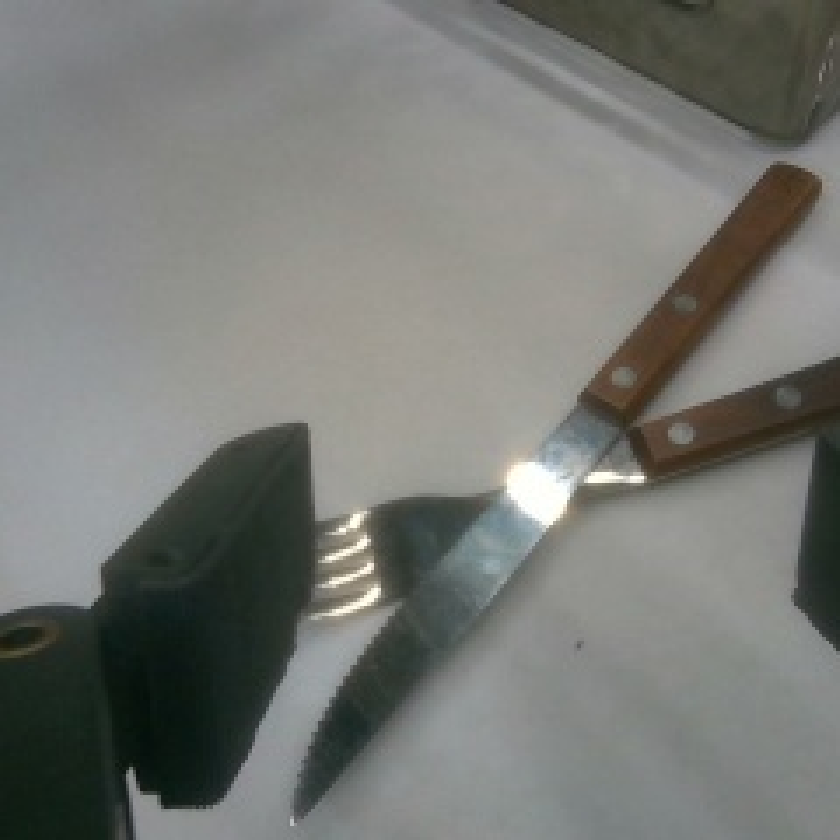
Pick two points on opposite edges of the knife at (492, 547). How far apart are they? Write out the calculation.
Real size ~ 20.0 cm
Opposite edges: (299, 782), (804, 169)
Apparent size = sqrt((804 - 299)**2 + (782 - 169)**2) = 794 px
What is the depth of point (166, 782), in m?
0.07
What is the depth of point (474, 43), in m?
0.27
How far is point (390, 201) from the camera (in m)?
0.24
